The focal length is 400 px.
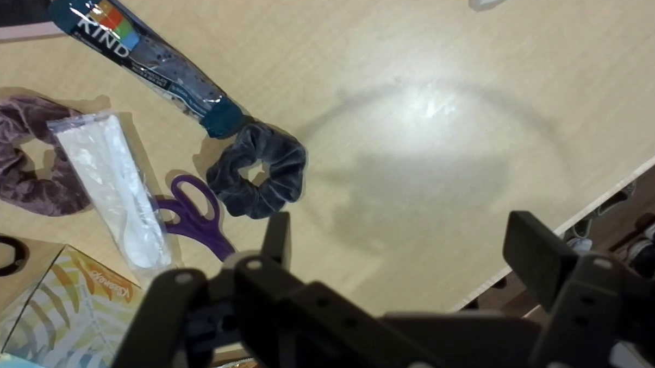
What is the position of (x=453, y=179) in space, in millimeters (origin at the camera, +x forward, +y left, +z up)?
(460, -145, 5)

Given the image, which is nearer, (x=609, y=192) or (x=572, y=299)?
(x=572, y=299)

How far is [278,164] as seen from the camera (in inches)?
15.64

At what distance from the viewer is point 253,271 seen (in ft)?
0.364

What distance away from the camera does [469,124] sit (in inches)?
16.87

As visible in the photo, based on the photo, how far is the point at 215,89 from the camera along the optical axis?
0.347m

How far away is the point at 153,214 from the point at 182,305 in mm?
316

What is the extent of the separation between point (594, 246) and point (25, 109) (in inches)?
78.61

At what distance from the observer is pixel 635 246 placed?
5.611 feet

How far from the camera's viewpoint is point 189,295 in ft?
0.326

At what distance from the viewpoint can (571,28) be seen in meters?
0.397

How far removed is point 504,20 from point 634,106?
20.9cm

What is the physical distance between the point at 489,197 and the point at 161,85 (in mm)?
378

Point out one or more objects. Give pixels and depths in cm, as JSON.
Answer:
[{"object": "dark scrunchie", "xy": [284, 170], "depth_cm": 40.1}, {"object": "purple scissors", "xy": [203, 230], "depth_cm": 42.4}]

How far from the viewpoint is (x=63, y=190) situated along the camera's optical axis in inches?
14.40

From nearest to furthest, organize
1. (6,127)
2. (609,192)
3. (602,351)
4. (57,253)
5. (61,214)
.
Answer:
(602,351) < (6,127) < (61,214) < (57,253) < (609,192)

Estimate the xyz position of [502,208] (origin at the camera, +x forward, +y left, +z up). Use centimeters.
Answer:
(49.4, -21.6, -3.0)

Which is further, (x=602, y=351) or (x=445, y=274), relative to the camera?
(x=445, y=274)
